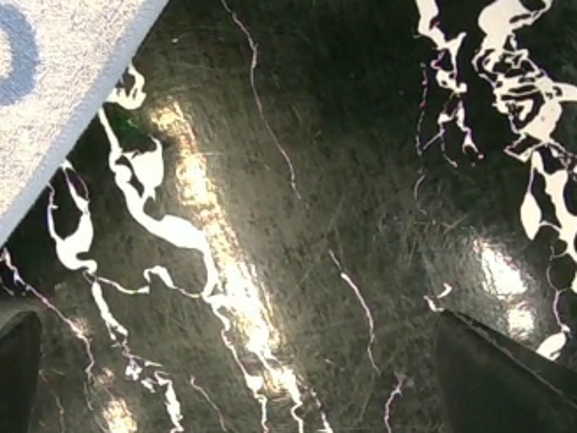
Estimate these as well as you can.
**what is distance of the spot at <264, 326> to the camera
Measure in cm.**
27.3 cm

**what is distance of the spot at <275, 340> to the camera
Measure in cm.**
27.4 cm

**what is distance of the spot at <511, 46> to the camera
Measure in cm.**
22.4 cm

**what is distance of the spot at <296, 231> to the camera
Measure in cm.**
25.8 cm

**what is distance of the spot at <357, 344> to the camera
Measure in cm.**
26.9 cm

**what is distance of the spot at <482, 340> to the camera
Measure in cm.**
12.5 cm

